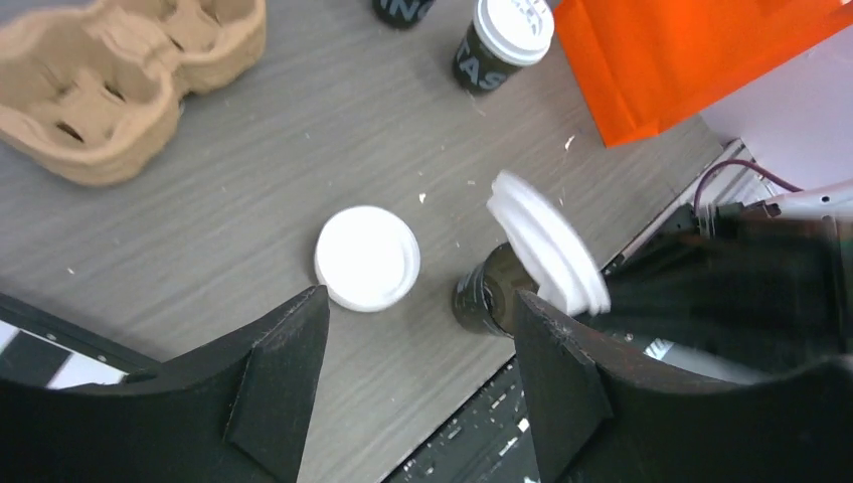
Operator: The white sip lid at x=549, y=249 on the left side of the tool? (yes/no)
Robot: No
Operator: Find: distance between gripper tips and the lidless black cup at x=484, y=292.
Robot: About 22.6 centimeters
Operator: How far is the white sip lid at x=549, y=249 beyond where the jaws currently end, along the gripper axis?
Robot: About 5.0 centimeters
